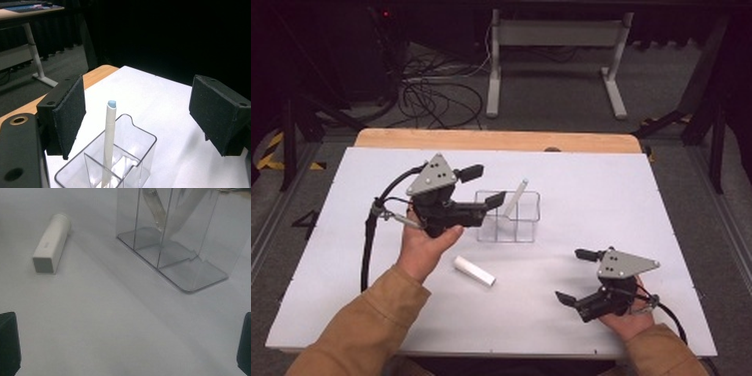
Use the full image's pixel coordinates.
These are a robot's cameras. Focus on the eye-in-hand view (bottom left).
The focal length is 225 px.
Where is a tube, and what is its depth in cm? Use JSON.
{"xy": [52, 243], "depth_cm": 21.9}
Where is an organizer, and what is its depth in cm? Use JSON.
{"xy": [174, 231], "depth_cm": 18.3}
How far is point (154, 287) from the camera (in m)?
0.204
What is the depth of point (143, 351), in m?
0.153
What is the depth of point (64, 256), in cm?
23.9
